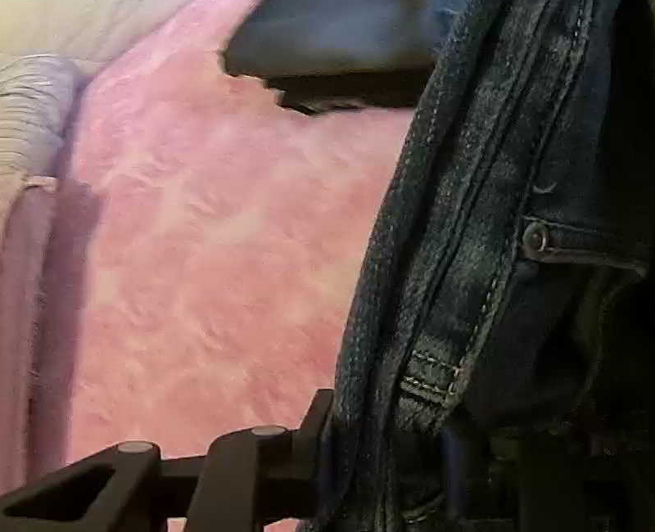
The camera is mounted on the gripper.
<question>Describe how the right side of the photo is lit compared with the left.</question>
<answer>Much darker, in deep shadow</answer>
<question>Pick the nearer of the spot at pixel 15,59 and the pink floral blanket at pixel 204,225.</question>
<answer>The pink floral blanket at pixel 204,225, by the look of it.</answer>
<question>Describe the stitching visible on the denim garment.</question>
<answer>Light-coloured lines of thread</answer>
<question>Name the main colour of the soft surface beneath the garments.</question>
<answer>Pink</answer>
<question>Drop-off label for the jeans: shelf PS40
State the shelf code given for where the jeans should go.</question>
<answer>The jeans should go to shelf PS40.</answer>
